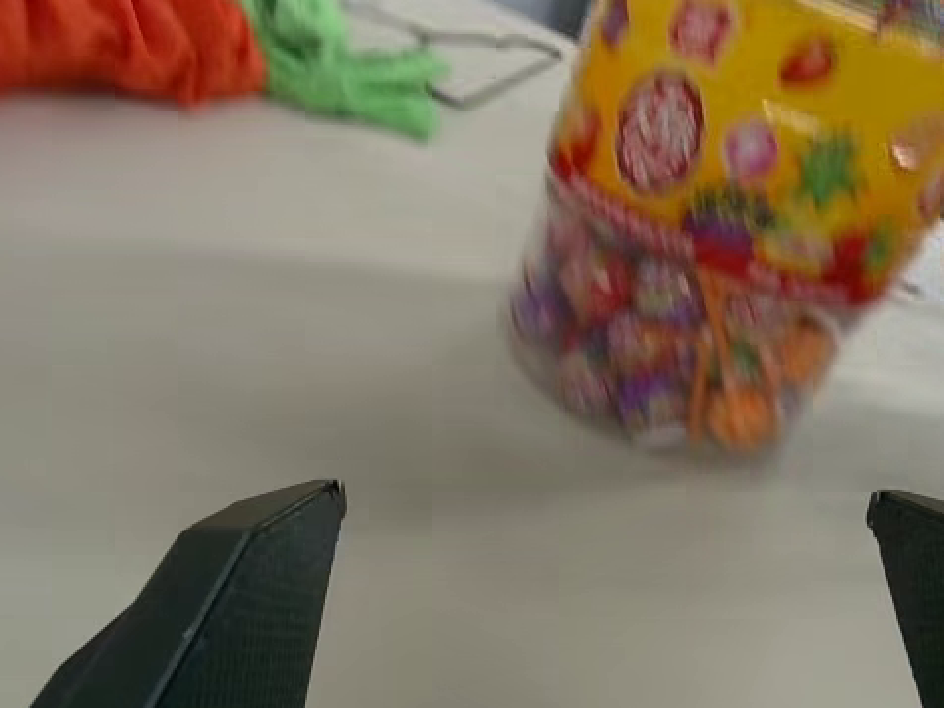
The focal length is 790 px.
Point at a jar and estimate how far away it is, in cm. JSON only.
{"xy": [764, 143], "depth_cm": 22.4}
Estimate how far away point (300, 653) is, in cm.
8.6
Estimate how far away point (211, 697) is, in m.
0.065
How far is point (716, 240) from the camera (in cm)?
24.4
